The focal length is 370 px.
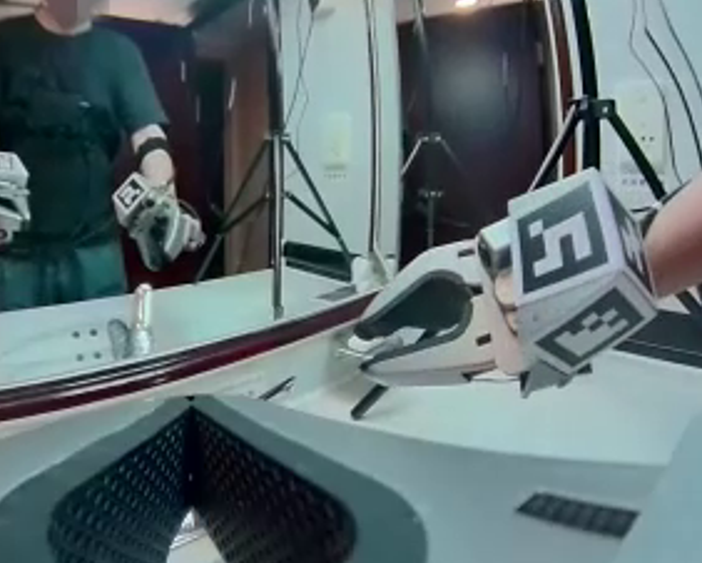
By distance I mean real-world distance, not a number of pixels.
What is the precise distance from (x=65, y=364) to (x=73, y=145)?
516mm

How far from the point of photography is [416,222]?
1055mm

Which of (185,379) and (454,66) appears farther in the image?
(454,66)

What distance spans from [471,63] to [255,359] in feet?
2.860

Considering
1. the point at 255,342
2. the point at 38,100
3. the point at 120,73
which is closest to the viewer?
the point at 255,342

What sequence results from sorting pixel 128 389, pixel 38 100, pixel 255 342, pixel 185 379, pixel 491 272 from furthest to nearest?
pixel 38 100 > pixel 255 342 > pixel 185 379 > pixel 128 389 > pixel 491 272

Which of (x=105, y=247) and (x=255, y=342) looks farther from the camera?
(x=105, y=247)

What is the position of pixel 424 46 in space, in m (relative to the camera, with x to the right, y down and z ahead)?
(0.230, -0.587, 0.909)

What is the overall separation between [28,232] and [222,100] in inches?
53.11

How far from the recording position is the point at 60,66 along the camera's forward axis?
578mm

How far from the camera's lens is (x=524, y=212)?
0.789 feet

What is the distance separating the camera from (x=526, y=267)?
226 mm

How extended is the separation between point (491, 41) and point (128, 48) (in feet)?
3.065

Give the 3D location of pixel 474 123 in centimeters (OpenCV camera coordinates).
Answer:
(32.4, -37.2, 93.1)

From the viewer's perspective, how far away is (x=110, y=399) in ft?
1.071

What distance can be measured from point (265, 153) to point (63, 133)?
0.489 m

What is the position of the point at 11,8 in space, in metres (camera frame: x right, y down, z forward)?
(-1.716, -1.482, 1.099)

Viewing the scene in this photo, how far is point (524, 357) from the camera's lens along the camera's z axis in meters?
0.233

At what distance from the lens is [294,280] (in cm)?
115.5

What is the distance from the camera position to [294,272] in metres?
1.231

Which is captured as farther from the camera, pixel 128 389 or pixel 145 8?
pixel 145 8

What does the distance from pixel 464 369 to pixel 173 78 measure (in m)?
1.942

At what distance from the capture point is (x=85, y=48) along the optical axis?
61.6 cm
